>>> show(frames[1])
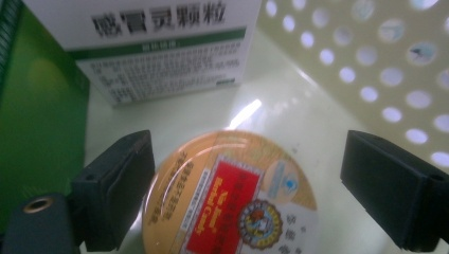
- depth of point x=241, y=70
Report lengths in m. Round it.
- 0.13 m
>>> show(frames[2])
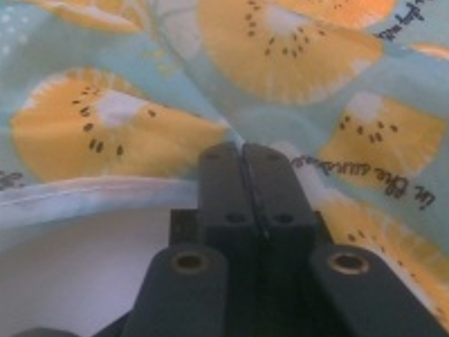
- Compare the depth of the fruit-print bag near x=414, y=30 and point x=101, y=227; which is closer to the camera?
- point x=101, y=227
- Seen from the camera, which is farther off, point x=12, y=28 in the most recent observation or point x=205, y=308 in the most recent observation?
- point x=12, y=28 in the most recent observation
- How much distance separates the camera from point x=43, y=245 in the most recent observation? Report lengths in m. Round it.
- 0.12 m
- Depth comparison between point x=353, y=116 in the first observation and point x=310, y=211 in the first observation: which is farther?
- point x=353, y=116 in the first observation
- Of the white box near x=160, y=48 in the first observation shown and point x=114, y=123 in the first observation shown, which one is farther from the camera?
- point x=114, y=123 in the first observation shown
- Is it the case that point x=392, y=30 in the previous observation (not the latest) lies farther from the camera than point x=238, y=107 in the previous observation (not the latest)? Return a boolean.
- false
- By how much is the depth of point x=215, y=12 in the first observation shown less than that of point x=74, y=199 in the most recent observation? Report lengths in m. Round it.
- 0.03 m
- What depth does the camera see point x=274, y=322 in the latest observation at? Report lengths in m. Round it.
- 0.08 m
